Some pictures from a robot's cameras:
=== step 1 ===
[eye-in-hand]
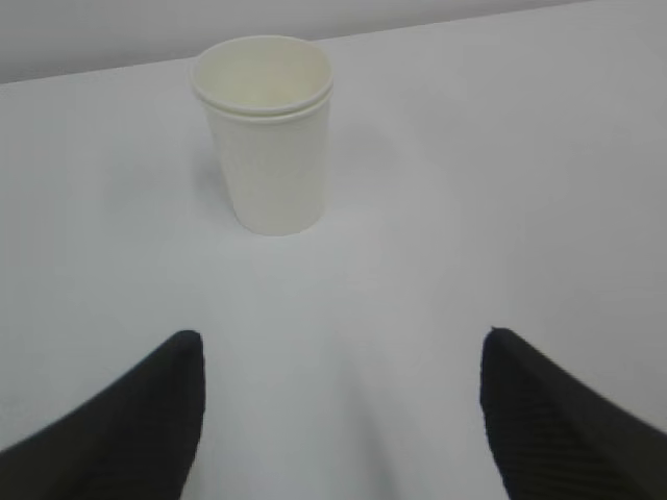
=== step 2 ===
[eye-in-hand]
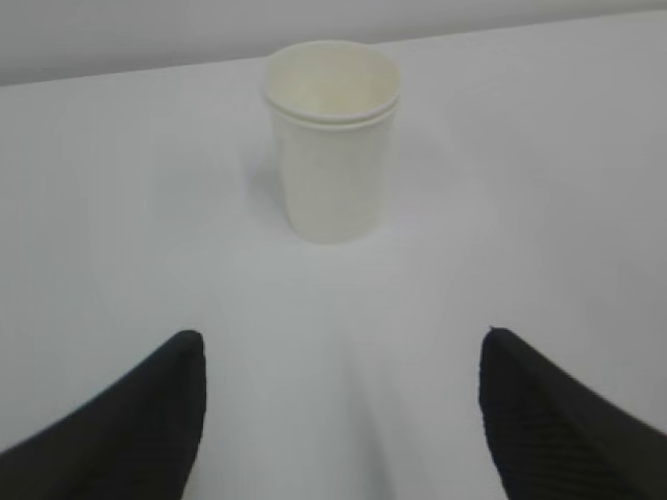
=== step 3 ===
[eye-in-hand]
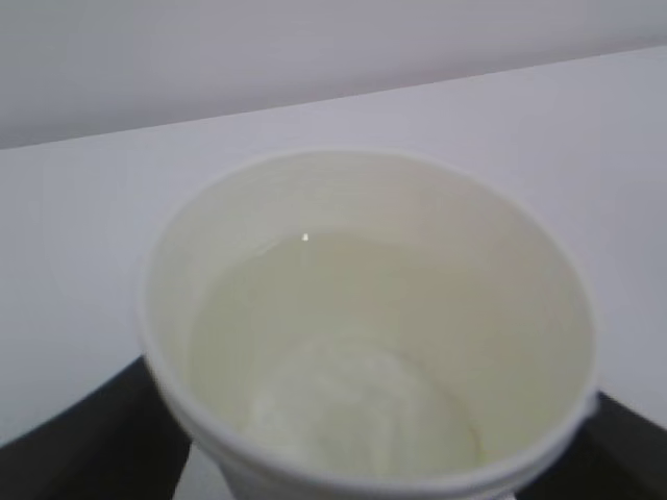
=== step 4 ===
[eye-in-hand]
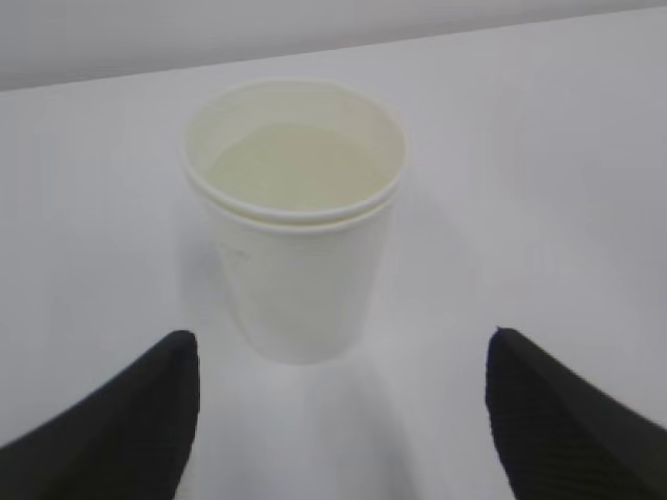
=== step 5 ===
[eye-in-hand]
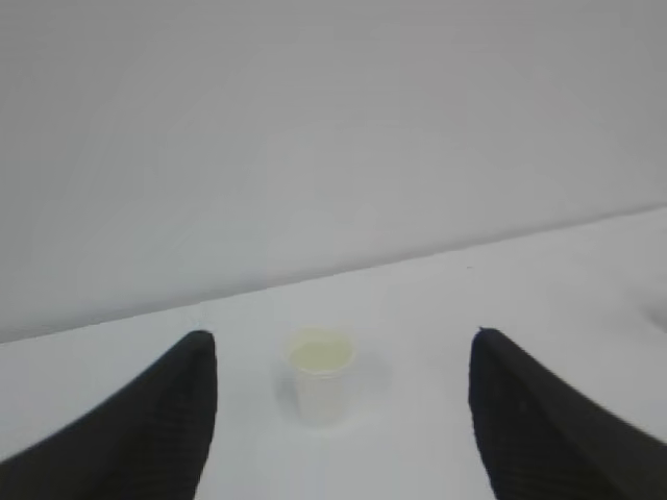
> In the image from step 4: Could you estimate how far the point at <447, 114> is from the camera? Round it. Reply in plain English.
Looks like 34cm.
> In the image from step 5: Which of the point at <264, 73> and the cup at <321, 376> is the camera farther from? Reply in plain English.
The point at <264, 73> is deeper.
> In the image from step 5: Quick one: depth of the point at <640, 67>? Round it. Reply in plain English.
About 74cm from the camera.
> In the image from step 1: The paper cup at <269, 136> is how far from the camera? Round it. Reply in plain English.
Around 23cm.
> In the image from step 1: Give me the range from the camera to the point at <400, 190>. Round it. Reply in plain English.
The camera is 32cm from the point at <400, 190>.
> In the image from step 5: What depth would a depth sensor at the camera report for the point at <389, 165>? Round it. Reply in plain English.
The point at <389, 165> sits about 72cm away.
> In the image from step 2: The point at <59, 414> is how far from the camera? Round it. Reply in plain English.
About 21cm from the camera.
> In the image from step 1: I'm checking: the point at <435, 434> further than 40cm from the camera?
no
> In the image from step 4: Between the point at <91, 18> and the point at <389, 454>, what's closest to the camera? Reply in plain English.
The point at <389, 454> is the nearer one.
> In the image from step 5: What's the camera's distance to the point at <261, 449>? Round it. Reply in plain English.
Roughly 51cm from the viewpoint.
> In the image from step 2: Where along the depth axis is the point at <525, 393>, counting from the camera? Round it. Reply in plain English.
Maybe 9cm.
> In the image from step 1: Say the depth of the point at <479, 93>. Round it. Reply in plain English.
Estimated at 40cm.
